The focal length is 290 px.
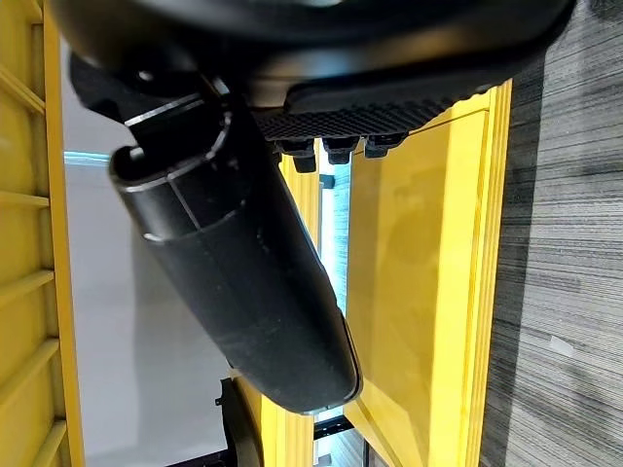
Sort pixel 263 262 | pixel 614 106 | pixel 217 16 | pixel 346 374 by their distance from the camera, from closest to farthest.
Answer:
pixel 217 16, pixel 263 262, pixel 346 374, pixel 614 106

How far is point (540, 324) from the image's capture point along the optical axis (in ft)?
2.151

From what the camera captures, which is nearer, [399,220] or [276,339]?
[276,339]

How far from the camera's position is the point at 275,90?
6.4cm

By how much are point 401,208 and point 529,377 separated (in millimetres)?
488

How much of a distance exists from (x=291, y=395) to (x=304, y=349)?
0.065ft

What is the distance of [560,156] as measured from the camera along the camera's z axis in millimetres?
620

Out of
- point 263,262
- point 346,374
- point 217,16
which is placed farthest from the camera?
point 346,374

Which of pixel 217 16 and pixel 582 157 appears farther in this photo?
pixel 582 157

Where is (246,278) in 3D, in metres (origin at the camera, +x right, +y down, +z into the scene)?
(-0.015, 0.009, 0.071)

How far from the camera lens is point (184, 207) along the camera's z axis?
0.200 feet

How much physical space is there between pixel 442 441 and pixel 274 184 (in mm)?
805

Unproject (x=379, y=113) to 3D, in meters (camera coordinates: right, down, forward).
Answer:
(0.017, -0.032, 0.074)

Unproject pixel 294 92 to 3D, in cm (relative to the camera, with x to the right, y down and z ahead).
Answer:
(-0.3, -3.2, 6.4)

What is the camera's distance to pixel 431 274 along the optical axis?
67.5 cm

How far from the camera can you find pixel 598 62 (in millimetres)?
553

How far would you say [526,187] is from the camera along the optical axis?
0.680 m

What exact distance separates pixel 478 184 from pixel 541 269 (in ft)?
0.871

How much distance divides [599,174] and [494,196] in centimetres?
20.5

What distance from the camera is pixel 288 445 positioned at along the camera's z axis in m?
0.442

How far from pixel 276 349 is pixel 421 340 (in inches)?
28.00

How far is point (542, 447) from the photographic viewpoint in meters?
0.649

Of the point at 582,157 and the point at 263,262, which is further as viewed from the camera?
the point at 582,157
